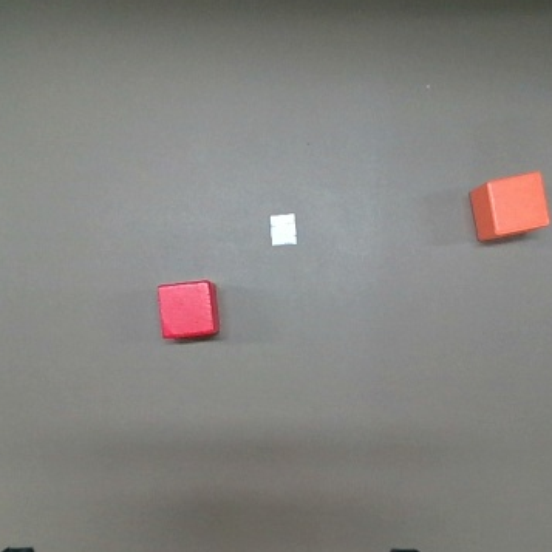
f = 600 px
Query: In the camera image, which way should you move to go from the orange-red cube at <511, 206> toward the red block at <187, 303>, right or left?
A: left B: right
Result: A
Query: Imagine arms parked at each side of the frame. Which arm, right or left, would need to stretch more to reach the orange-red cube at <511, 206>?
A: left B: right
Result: A
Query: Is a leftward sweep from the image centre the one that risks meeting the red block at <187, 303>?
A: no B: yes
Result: B
